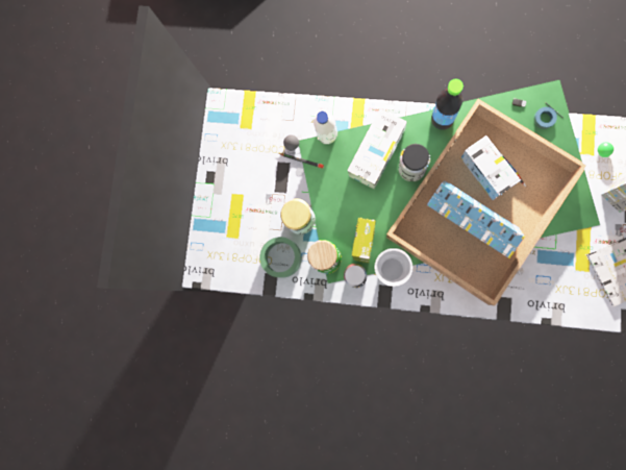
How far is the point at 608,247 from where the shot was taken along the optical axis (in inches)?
54.04

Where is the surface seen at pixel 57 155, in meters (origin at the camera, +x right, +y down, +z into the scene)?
(-1.061, -0.330, 2.394)

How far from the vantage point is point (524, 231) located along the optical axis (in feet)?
4.616

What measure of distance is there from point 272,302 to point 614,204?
50.47 inches

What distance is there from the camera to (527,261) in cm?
140.3

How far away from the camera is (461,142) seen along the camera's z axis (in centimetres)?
144.6

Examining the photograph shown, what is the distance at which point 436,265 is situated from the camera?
4.427 feet

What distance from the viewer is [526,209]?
1.412 m

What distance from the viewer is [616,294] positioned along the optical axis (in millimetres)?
1360

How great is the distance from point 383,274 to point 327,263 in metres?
0.190

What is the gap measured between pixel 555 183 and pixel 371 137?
0.476 meters

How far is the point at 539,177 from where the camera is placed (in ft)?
4.649

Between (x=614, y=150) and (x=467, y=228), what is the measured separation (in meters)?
0.451

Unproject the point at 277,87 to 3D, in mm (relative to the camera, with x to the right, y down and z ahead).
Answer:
(-145, -605, 2329)

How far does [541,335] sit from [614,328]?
780mm

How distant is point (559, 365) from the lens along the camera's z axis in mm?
2103

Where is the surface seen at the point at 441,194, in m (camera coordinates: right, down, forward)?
(0.287, -0.091, 1.272)
